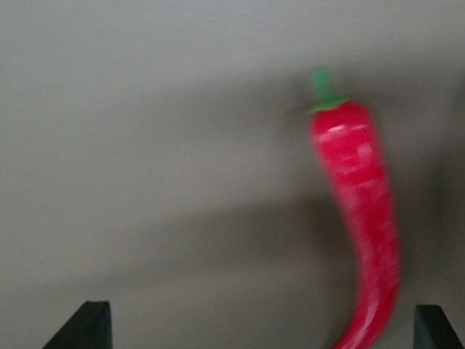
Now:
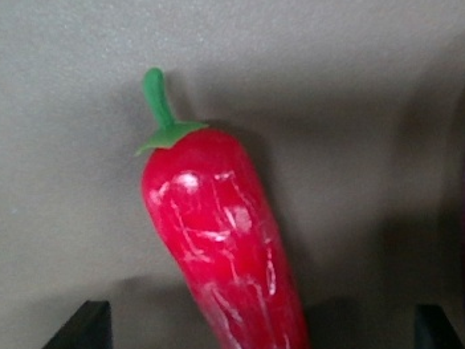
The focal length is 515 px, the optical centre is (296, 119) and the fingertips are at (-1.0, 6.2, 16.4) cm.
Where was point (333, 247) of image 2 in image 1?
[410, 172]
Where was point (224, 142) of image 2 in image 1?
[361, 109]
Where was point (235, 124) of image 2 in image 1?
[358, 98]
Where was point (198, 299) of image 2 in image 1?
[337, 194]
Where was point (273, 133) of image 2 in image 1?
[378, 102]
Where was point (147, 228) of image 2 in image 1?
[302, 159]
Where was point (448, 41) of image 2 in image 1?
out of view
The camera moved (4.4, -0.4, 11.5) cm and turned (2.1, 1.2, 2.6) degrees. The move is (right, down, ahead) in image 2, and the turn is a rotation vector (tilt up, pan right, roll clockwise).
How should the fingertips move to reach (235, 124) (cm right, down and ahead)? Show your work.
Match in image 1: (358, 98)
Lens distortion: small
Without the rotation = (358, 98) rotated by (-2.1, -1.2, -2.6) degrees = (346, 114)
Parallax in x = 346 - 235 = 111 px
Pixels from centre = 346 - 296 = 50 px
Depth = (focal length * move right - pixels from centre * move ahead) / parallax = (515 * 4.4 - 50 * 11.5) / 111 = (2266 - 575) / 111 = 1691 / 111 = 15.2 cm
Right of the camera = (x - centre x) * depth / focal length = (235 - 296) * 15.2 / 515 = -1.8 cm
Down from the camera = (y - centre y) * depth / focal length = (124 - 119) * 15.2 / 515 = 0.1 cm
Offset = (right, down, depth) - fingertips = (-1.8, 0.1, 15.2) - (-1.0, 6.2, 16.4) = (-0.8, -6.1, -1.2) cm
Between the fingers? no
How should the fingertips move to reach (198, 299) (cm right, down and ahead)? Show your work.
Match in image 1: (337, 194)
Lens distortion: small
Without the rotation = (337, 194) rotated by (-2.1, -1.2, -2.6) degrees = (330, 212)
Parallax in x = 330 - 198 = 132 px
Pixels from centre = 330 - 296 = 34 px
Depth = (focal length * move right - pixels from centre * move ahead) / parallax = (515 * 4.4 - 34 * 11.5) / 132 = (2266 - 391) / 132 = 1875 / 132 = 14.2 cm
Right of the camera = (x - centre x) * depth / focal length = (198 - 296) * 14.2 / 515 = -2.7 cm
Down from the camera = (y - centre y) * depth / focal length = (299 - 119) * 14.2 / 515 = 5.0 cm
Offset = (right, down, depth) - fingertips = (-2.7, 5.0, 14.2) - (-1.0, 6.2, 16.4) = (-1.7, -1.2, -2.2) cm
Between the fingers? maybe
